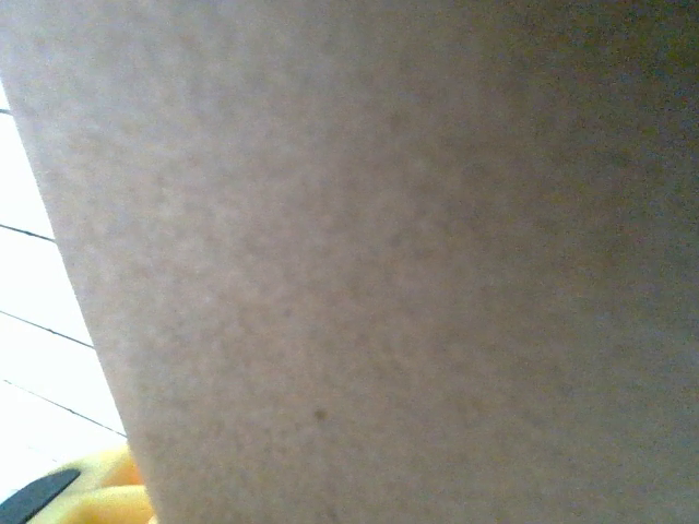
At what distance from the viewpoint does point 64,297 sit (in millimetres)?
378

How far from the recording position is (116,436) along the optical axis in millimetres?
432

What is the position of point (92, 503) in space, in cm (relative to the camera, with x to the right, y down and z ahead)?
(-3.3, 3.1, 5.6)

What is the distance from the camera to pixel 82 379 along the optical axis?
41.7 cm

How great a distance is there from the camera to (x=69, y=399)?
0.441 meters

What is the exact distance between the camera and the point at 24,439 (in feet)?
1.699

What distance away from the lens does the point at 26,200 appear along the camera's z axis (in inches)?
13.72

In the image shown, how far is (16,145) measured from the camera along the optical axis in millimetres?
329

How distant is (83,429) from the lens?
45.3cm

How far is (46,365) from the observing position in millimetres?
434
